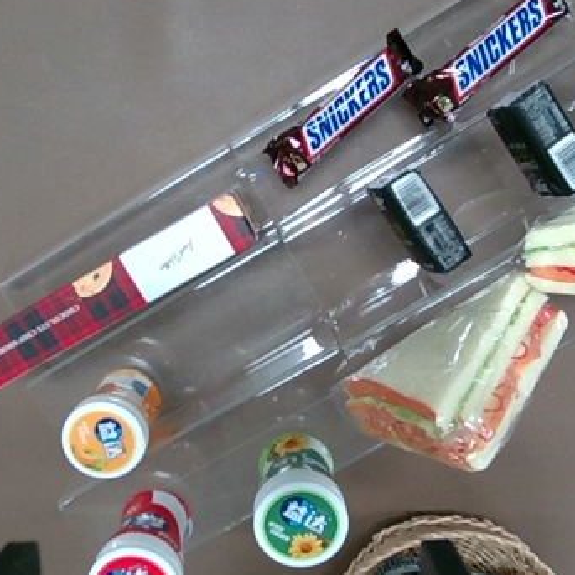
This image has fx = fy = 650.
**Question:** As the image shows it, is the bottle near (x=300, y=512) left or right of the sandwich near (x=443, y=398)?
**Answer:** left

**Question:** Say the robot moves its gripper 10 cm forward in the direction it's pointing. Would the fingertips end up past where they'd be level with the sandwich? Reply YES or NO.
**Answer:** NO

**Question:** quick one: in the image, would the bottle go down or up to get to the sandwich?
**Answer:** up

